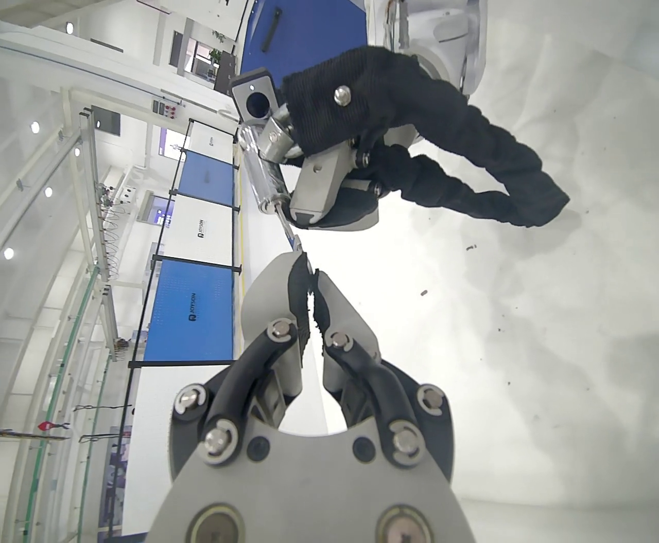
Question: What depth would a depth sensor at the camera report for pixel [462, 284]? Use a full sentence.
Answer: The range from the camera to pixel [462, 284] is 0.29 meters.

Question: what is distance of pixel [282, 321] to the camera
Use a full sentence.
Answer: The distance between the lens and pixel [282, 321] is 0.09 meters.

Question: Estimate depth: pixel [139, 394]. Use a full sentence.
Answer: The range from the camera to pixel [139, 394] is 2.25 meters.

